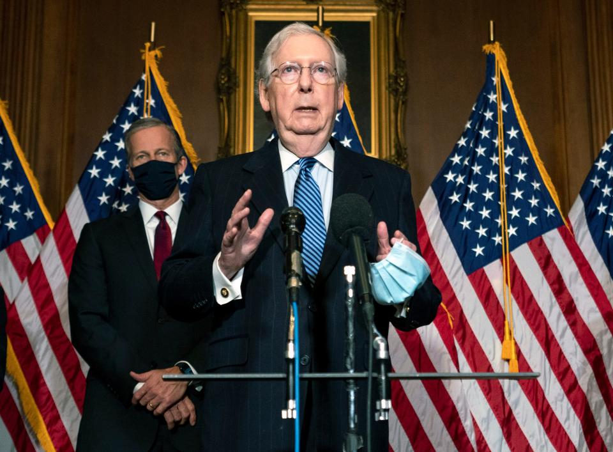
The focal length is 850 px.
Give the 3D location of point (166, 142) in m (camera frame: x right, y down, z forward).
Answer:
(-0.64, -0.38, 3.92)

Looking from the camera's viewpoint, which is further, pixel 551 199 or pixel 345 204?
pixel 551 199

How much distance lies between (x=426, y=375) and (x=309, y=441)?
596 millimetres

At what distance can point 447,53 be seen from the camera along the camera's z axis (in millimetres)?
5879

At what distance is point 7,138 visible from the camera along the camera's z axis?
5109 mm

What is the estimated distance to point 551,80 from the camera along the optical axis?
19.1 ft

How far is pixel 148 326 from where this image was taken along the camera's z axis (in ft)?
11.3

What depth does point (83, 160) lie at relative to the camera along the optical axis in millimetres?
5676

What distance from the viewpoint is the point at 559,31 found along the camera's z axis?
19.3ft

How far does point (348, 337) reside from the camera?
5.87 ft

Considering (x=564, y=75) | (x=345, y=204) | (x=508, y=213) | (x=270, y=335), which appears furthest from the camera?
(x=564, y=75)

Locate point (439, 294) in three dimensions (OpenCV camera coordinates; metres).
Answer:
(0.37, 0.19, 2.36)

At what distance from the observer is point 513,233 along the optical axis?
4582 mm

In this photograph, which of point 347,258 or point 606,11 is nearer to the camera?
point 347,258

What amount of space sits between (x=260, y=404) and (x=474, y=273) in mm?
2492

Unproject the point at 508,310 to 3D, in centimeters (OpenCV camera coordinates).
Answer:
(103, 43, 435)

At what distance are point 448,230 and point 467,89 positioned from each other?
1565mm

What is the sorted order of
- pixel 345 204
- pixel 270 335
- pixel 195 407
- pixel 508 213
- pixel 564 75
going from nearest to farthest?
pixel 345 204, pixel 270 335, pixel 195 407, pixel 508 213, pixel 564 75

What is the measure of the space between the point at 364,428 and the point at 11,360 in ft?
8.57

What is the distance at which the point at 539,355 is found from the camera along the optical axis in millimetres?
4289

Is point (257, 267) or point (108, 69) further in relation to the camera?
point (108, 69)

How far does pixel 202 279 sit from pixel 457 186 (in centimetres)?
279

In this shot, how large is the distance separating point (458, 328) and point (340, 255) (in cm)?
224
